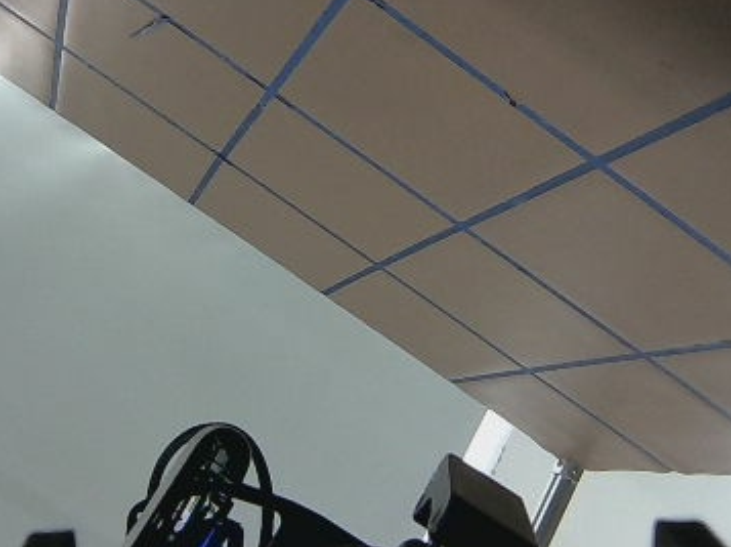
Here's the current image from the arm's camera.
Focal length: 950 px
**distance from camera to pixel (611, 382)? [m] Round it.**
~1.14 m.

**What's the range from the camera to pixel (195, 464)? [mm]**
~352 mm.

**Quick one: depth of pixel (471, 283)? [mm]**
~1101 mm.

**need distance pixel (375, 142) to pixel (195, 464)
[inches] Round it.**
~24 in.

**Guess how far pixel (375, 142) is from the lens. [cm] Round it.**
~92 cm.

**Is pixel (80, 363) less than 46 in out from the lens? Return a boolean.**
False

